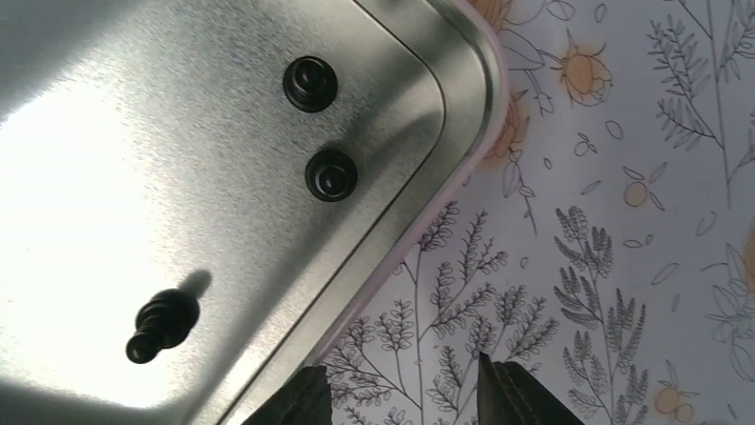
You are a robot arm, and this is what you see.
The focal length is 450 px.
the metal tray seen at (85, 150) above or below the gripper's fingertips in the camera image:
above
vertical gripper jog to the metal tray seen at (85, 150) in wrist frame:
up 36 mm
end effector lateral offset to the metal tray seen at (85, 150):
left 96 mm
